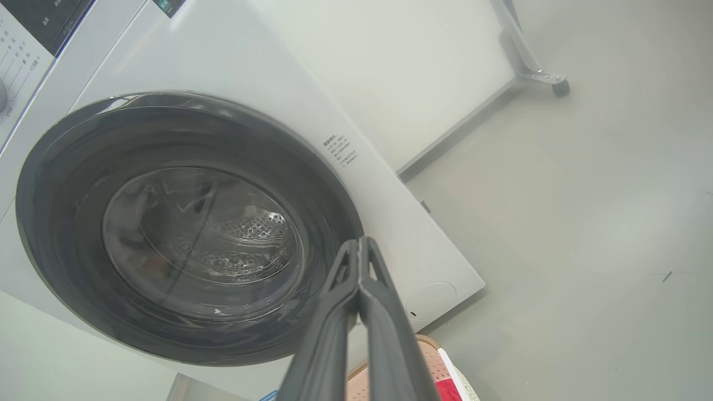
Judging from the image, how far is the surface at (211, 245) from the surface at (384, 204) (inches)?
roughly 11.9in
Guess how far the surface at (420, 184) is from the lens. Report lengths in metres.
roughly 1.069m
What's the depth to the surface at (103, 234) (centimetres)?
roughly 37.7cm
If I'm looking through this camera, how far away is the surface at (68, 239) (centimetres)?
roughly 34.5cm
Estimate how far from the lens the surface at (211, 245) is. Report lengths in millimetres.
roughly 471mm
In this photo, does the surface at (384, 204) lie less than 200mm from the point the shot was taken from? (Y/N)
N
